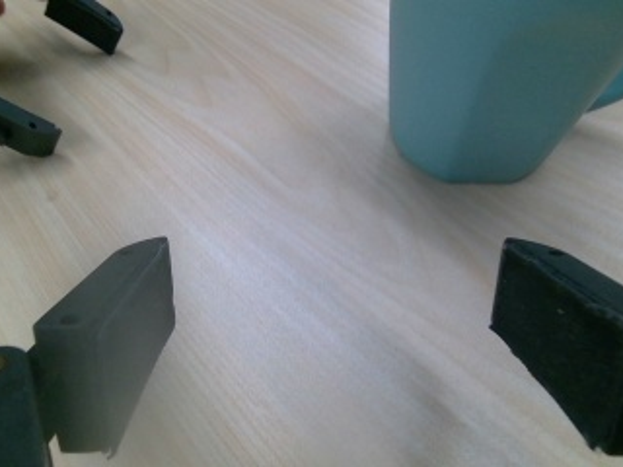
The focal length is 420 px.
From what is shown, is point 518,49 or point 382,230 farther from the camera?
point 382,230

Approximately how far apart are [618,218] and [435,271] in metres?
0.079

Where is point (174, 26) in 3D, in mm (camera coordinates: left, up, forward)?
(87, 131, 263)

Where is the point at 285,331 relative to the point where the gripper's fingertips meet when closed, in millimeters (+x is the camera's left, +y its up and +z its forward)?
(14, -29, 40)

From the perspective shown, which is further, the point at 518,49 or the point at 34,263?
the point at 34,263

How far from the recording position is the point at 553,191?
7.16 inches

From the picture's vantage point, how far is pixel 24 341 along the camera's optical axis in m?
0.153

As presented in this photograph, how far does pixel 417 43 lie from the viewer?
0.461ft

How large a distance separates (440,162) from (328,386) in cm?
9.9

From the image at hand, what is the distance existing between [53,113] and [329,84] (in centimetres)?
15.1

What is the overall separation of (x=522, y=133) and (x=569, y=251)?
0.051 m

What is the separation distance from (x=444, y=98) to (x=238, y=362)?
11.6 cm

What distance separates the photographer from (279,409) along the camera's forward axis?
0.138m

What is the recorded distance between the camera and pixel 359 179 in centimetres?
18.9

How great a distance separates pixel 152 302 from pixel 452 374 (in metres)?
0.103

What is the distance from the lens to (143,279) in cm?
8.1

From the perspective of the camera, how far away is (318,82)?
22.6 centimetres

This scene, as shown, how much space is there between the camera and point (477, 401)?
138mm

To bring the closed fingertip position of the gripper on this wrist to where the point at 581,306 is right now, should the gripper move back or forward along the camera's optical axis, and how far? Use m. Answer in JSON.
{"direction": "back", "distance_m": 0.039}

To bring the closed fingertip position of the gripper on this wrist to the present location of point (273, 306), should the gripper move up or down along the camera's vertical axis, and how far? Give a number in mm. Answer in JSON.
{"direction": "down", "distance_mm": 21}

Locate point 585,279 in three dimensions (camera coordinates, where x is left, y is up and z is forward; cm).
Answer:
(-5.0, -0.8, 7.9)

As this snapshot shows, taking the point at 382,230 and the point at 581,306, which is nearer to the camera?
the point at 581,306

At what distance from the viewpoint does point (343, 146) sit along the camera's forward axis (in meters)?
0.200

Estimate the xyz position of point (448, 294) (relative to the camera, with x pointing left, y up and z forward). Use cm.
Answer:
(-5.1, -2.3, 15.8)

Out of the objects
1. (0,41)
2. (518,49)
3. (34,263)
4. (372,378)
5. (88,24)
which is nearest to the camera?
(518,49)

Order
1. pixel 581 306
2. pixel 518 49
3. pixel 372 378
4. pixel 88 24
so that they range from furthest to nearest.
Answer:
pixel 88 24 > pixel 372 378 > pixel 518 49 > pixel 581 306

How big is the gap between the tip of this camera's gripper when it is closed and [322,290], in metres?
0.050
